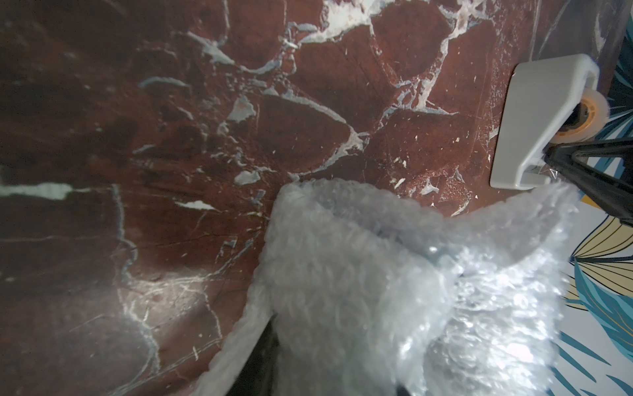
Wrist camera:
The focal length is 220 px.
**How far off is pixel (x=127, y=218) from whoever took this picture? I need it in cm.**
I'd estimate 9.7 centimeters.

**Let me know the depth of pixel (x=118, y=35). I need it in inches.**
That's 3.3 inches.

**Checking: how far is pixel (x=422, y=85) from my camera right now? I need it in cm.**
I'd estimate 16.8 centimeters.

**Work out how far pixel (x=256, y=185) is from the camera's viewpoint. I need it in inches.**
4.8 inches, roughly.

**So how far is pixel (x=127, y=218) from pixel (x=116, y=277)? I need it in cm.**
It comes to 2.6 centimeters.

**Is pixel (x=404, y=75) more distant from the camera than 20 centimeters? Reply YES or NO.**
NO

